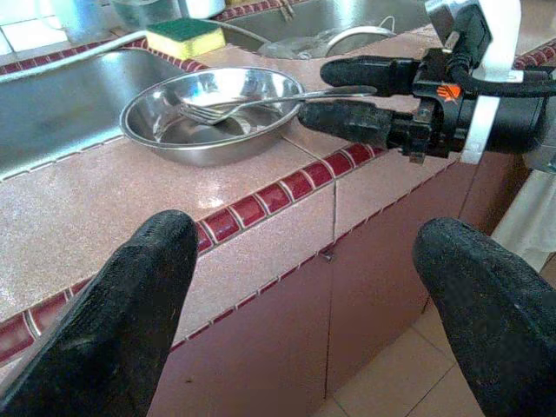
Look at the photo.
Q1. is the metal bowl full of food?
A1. No

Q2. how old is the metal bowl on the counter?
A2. Can't tell the bowl's age from a photo.

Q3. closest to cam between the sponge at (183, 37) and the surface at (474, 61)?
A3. The surface at (474, 61)

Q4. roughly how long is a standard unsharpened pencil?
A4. It's about 19 cm long.

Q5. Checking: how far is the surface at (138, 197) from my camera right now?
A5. 237 mm

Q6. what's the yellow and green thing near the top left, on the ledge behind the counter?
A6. Sponge

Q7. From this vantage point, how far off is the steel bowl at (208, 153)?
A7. 239 mm

